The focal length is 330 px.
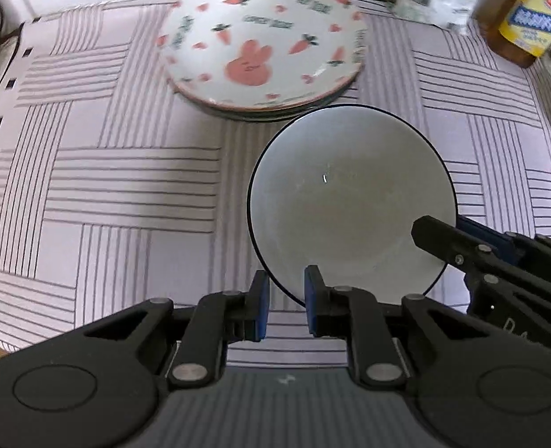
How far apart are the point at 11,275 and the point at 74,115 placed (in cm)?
16.7

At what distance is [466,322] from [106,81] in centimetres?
34.5

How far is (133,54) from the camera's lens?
28.9 cm

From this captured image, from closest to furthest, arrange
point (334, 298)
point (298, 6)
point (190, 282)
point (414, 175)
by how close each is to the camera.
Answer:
point (334, 298) < point (414, 175) < point (190, 282) < point (298, 6)

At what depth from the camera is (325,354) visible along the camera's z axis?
0.237 meters

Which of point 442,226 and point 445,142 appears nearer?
point 442,226

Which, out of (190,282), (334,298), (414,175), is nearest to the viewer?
(334,298)

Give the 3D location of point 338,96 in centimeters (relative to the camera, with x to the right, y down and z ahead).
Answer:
(5.4, -10.8, 26.7)

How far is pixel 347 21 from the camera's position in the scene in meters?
0.271

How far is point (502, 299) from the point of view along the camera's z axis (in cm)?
10.7

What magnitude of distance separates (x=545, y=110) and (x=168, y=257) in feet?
1.490

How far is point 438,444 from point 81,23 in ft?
1.488

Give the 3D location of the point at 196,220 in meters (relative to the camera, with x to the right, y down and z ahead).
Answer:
(-0.061, -0.003, 0.256)

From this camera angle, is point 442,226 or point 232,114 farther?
point 232,114

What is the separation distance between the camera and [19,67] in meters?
0.281

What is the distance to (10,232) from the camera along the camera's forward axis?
0.246 meters

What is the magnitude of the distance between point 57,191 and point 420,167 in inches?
11.68

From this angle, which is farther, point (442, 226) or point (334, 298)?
point (442, 226)

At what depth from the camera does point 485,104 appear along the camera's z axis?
292 mm

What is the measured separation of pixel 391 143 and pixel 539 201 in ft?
0.703

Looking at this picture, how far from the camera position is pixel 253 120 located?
0.887ft

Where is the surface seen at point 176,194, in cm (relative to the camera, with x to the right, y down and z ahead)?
(-7.9, -2.3, 26.0)

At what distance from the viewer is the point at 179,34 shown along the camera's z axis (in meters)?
0.267
